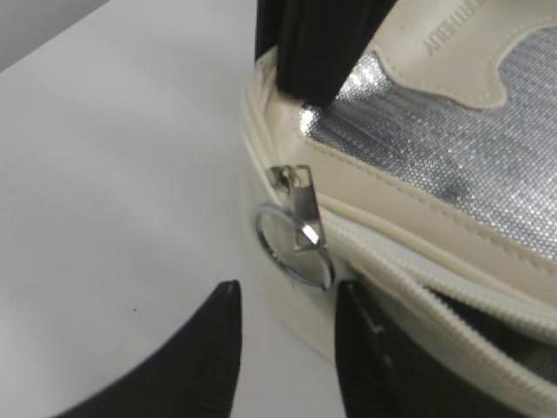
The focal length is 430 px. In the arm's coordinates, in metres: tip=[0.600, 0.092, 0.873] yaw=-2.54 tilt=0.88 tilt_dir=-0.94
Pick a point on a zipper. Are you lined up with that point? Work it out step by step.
Zipper: at (410, 262)
Spot straight below the gripper: (292, 375)
Error right in the picture ≈ 0.030 m
Error up in the picture ≈ 0.011 m
Picture right, in the arm's axes = (cos(yaw), sin(yaw)) = (cos(-2.54), sin(-2.54)) = (-0.824, -0.566)
Picture up, in the arm's axes = (-sin(yaw), cos(yaw)) = (0.566, -0.824)
Move = error right × picture right + error up × picture up = 0.030 × (-0.824, -0.566) + 0.011 × (0.566, -0.824) = (-0.018, -0.026) m
Target = tip + move = (0.600, 0.092) + (-0.018, -0.026) = (0.582, 0.066) m
Distance to move = √((-0.018)² + (-0.026)²) = 0.032 m
Lined up (within 0.02 m)? 0.032 ≥ 0.02, so no
